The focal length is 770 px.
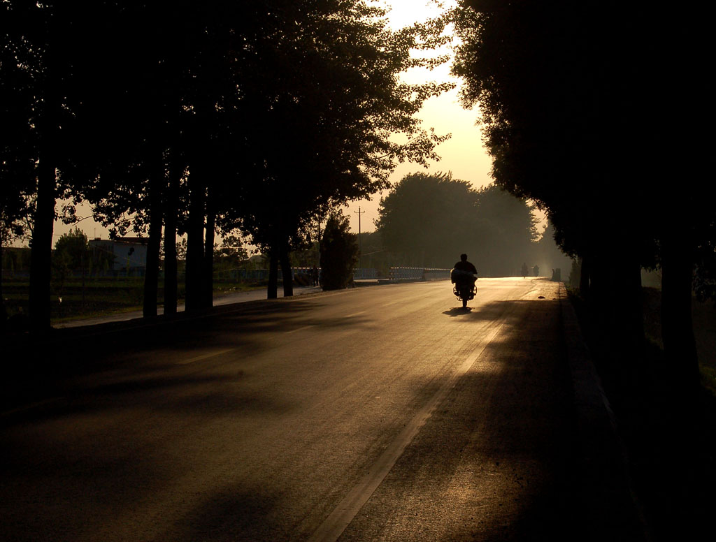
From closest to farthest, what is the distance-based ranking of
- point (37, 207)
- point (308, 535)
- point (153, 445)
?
point (308, 535) → point (153, 445) → point (37, 207)

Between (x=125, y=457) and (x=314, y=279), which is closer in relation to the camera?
(x=125, y=457)

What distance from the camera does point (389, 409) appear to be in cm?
827

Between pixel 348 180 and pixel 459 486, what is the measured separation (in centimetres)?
2869

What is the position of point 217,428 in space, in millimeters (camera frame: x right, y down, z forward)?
(-1329, 1487, 7242)

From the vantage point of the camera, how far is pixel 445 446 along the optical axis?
6.71 meters

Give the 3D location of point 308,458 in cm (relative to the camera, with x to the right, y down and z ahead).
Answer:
(-40, 152, 622)

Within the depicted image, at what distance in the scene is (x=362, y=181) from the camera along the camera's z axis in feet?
118

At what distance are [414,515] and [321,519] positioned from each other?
601 millimetres

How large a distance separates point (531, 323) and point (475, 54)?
6.97 m

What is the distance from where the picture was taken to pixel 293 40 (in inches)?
926

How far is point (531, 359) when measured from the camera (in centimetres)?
1247

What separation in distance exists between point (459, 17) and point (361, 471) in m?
15.1

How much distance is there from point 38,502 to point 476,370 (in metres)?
7.24

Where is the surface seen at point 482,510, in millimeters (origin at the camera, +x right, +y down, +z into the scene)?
(816, 1565, 5020)

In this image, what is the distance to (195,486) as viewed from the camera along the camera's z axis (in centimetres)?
543

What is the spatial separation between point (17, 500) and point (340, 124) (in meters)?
23.7

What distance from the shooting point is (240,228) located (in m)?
35.3

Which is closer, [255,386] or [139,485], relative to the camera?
[139,485]

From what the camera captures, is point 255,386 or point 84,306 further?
point 84,306

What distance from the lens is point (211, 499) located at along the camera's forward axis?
5.14m

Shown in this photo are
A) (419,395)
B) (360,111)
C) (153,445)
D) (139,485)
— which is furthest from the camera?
(360,111)

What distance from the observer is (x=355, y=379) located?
10.2 meters
